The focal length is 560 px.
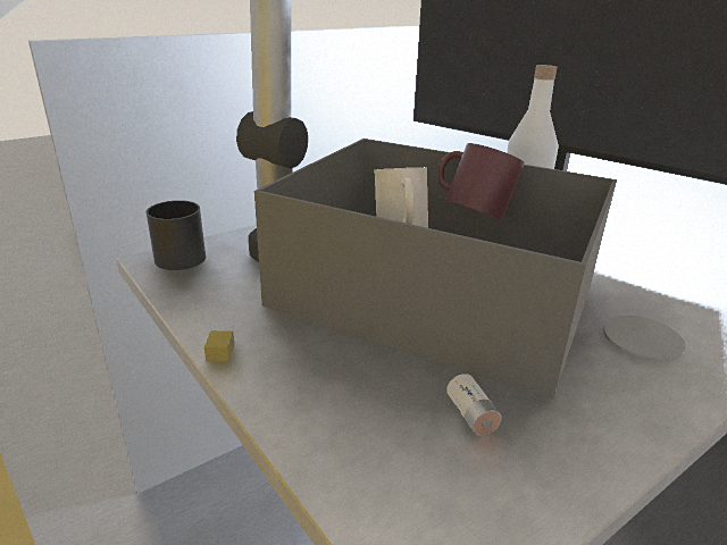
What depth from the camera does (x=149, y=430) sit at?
144.3cm

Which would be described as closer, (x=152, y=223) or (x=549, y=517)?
(x=549, y=517)

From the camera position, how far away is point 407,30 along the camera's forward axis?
1.422 metres

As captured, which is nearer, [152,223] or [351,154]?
[152,223]

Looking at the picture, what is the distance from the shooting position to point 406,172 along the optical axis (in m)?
0.696

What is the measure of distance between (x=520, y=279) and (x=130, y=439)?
1199 millimetres

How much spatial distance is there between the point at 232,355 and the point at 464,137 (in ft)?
4.042

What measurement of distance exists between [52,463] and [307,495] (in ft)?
4.600

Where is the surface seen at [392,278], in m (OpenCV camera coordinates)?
(0.034, 0.007, 0.662)

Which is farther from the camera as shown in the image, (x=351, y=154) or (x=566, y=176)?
(x=351, y=154)

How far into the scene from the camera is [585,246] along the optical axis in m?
0.839

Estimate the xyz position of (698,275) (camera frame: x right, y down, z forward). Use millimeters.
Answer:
(539, 5, 902)

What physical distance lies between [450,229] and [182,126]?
629 millimetres

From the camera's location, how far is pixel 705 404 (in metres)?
0.628

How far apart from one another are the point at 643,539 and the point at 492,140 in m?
1.196

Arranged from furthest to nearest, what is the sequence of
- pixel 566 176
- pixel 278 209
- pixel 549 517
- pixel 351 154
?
pixel 351 154
pixel 566 176
pixel 278 209
pixel 549 517

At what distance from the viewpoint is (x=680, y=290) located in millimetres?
858

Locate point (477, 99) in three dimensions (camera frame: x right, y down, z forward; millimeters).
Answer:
(220, -334, 1081)

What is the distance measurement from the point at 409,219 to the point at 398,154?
0.896 feet

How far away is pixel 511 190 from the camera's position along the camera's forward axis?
0.798m

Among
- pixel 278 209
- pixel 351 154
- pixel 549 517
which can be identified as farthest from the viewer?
pixel 351 154

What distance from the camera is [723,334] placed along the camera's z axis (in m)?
0.754

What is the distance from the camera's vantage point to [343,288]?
704 mm
